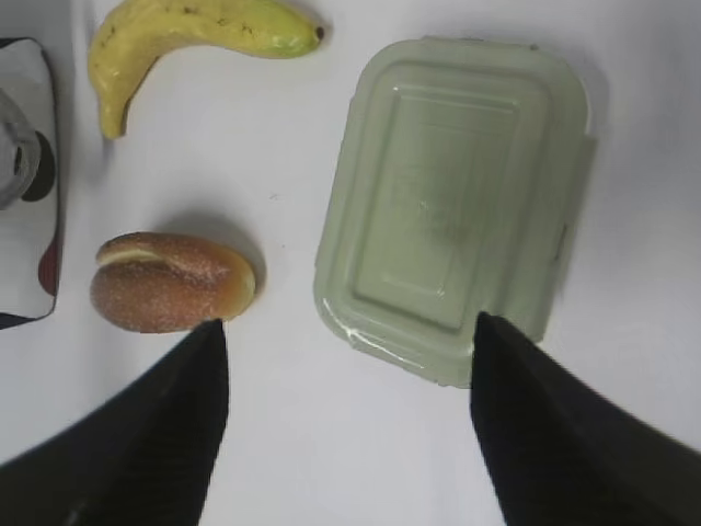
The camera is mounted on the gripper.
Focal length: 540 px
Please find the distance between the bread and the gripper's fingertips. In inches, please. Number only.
8.6
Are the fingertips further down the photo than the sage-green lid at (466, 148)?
yes
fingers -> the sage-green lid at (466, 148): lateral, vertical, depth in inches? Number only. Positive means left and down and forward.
-2.0, -0.7, 4.5
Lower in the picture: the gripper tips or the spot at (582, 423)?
the spot at (582, 423)
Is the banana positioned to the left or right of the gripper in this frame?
left
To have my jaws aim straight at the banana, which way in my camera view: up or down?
up
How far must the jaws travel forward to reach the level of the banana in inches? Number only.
10.6
